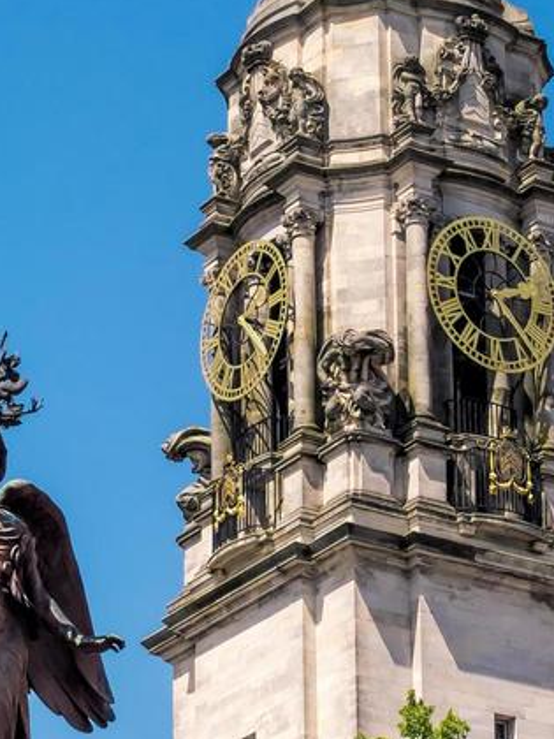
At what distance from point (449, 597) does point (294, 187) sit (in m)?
8.39

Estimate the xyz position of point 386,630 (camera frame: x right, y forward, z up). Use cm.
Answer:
(188, 6065, -450)

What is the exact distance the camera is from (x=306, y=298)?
6382cm

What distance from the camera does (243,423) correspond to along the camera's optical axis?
6502cm

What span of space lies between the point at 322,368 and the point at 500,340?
3.53 meters

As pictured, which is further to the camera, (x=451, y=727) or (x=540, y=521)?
(x=540, y=521)

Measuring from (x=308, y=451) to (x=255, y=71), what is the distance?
874cm

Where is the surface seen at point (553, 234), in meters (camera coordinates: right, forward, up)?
(5.17, 65.88, 2.52)

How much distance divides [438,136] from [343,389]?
597 centimetres

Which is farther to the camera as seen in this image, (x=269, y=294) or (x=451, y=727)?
(x=269, y=294)

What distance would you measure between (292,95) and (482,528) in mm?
9360

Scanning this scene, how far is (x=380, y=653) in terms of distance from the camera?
60.3m

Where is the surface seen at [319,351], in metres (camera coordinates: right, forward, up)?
(0.76, 63.56, 0.33)

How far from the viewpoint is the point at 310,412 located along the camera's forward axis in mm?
63008

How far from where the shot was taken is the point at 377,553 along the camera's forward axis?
200 feet

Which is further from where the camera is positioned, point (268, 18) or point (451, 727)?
point (268, 18)

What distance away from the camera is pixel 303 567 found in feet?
202

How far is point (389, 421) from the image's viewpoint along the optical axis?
205 feet

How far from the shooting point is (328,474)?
205 feet

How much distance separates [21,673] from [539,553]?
47948 mm

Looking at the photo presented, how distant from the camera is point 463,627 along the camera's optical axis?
61.5m
